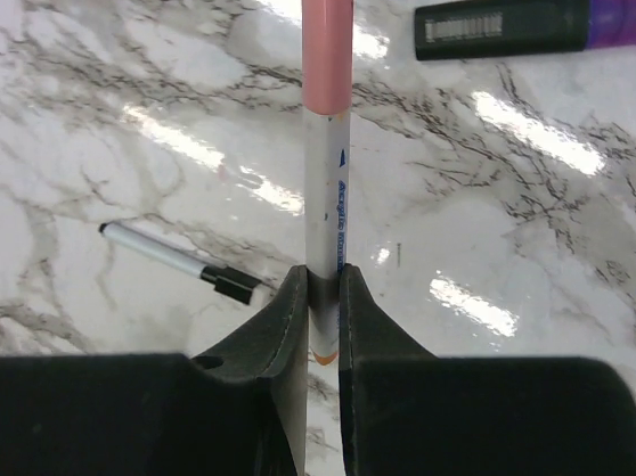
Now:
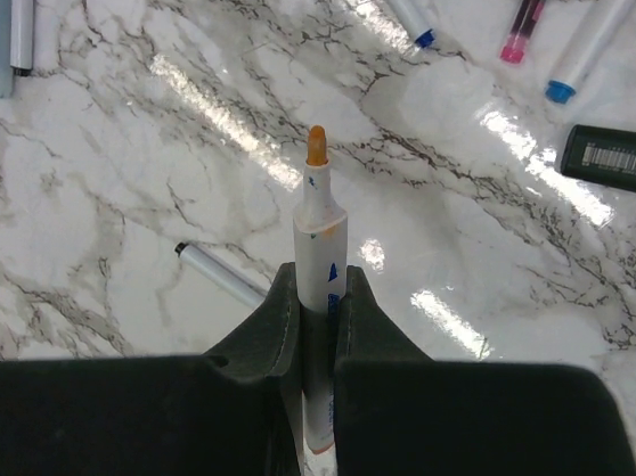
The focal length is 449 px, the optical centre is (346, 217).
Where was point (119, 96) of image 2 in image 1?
[20, 101]
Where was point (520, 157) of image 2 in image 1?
[378, 56]
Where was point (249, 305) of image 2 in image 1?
[179, 269]
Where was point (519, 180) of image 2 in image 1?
[383, 78]
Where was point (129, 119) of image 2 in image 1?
[34, 119]
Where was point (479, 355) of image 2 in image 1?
[398, 264]
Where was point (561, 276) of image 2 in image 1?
[450, 162]
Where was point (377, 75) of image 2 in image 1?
[233, 16]
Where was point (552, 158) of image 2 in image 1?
[406, 48]
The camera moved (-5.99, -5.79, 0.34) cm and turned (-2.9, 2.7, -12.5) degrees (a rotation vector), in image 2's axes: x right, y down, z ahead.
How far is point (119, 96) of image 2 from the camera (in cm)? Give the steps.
Match in image 1: (20, 101)
Lens distortion: small
Corrected for the turn = (20, 101) rotated by (2.9, -2.7, 12.5) degrees = (18, -2)
Parallax in x = 18 - 119 = -101 px
Pixels from centre = 18 - 346 = -328 px
Depth = (focal length × move right - pixels from centre × move ahead) / parallax = (449 × (-5.99) - (-328) × 0.34) / (-101) = (-2689.51 - (-111.52)) / (-101) = -2577.99 / (-101) = 25.5 cm
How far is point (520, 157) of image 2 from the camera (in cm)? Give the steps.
Match in image 1: (378, 56)
Lens distortion: small
Corrected for the turn = (378, 56) rotated by (2.9, -2.7, 12.5) degrees = (394, 39)
Parallax in x = 394 - 520 = -126 px
Pixels from centre = 394 - 346 = 48 px
Depth = (focal length × move right - pixels from centre × move ahead) / parallax = (449 × (-5.99) - 48 × 0.34) / (-126) = (-2689.51 - 16.32) / (-126) = -2705.83 / (-126) = 21.5 cm
